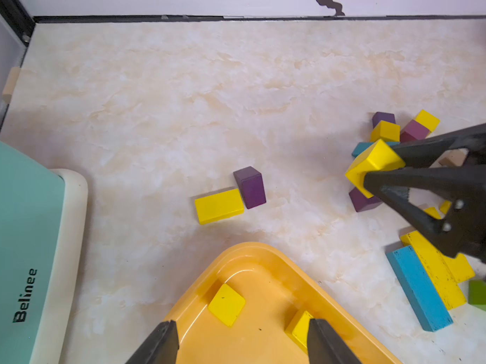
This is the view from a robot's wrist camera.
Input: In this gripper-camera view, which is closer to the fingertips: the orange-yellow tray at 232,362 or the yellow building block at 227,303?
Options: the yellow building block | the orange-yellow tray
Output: the yellow building block
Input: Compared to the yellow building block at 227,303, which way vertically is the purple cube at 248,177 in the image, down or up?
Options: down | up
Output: up
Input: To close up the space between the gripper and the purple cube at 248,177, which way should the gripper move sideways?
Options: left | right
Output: right
